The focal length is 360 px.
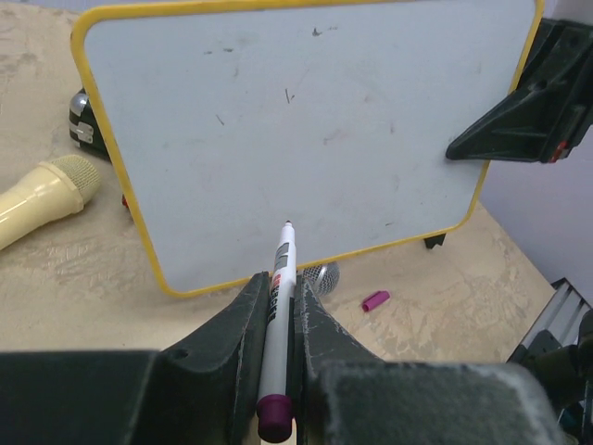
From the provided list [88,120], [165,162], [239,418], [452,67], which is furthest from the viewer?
[88,120]

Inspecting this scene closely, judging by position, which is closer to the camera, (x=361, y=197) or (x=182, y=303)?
(x=361, y=197)

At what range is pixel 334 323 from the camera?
0.096 m

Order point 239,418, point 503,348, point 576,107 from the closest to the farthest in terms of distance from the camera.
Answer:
1. point 239,418
2. point 576,107
3. point 503,348

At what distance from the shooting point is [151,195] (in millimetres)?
235

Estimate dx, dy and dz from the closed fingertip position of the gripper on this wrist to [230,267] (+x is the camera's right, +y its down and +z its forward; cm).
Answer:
(-5.0, 0.9, 14.4)

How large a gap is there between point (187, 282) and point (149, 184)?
0.296ft

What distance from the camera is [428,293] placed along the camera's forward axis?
1.627ft

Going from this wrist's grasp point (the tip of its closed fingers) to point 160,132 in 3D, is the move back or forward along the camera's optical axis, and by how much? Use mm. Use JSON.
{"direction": "forward", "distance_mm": 65}

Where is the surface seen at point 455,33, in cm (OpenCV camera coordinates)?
(10.2, -12.8, 23.9)

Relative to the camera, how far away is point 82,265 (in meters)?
0.308

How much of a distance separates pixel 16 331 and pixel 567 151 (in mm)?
450

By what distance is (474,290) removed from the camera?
55.0cm

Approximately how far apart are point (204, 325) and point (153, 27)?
0.163 metres

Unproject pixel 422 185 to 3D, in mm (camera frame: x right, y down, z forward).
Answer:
(104, -34, 312)

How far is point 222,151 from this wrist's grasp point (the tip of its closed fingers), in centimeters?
12.0

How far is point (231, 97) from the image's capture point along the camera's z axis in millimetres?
215

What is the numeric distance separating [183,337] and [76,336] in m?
0.255

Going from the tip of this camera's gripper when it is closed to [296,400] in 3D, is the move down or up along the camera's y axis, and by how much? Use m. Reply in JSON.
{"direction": "down", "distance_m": 0.019}

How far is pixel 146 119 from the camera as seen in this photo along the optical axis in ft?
0.679

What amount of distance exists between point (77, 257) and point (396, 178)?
280mm

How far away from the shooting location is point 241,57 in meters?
0.203

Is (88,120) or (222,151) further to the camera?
(88,120)

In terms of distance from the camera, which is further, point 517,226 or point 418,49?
point 517,226

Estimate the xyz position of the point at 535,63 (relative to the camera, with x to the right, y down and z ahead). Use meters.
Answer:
(0.182, -0.127, 0.280)

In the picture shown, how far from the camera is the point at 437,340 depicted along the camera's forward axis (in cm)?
45.4

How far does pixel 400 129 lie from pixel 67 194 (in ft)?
0.901
